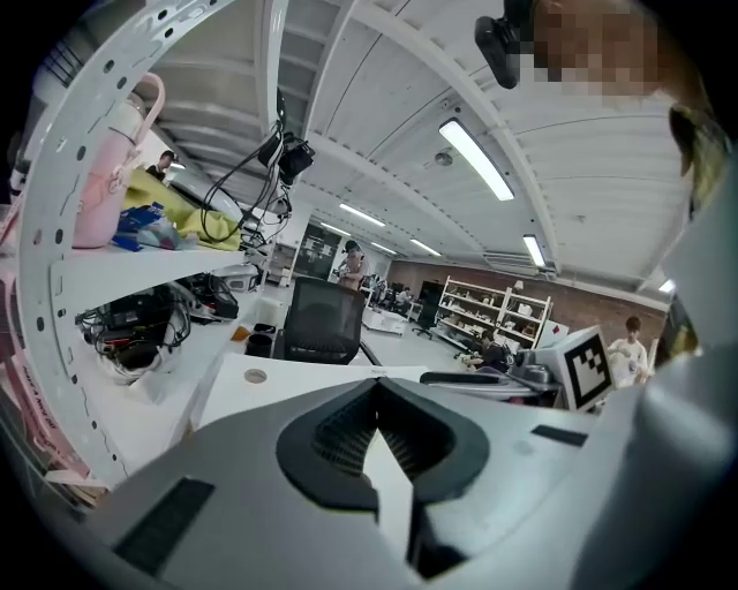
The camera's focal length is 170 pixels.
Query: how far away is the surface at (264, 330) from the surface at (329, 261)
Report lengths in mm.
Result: 4009 mm
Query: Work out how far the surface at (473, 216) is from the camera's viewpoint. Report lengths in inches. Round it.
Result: 114 in
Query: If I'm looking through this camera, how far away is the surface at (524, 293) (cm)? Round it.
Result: 355 cm
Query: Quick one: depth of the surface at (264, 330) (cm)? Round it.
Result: 162 cm
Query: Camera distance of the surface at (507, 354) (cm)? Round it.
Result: 211 cm
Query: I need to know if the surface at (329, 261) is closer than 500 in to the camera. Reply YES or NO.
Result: YES
